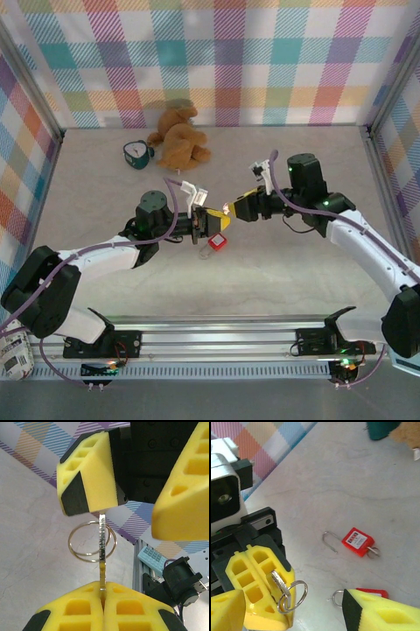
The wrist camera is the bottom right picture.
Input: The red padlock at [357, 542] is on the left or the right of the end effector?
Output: Should be right.
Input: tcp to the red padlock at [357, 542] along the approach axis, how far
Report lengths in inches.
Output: Roughly 8.5 in ahead of the tips.
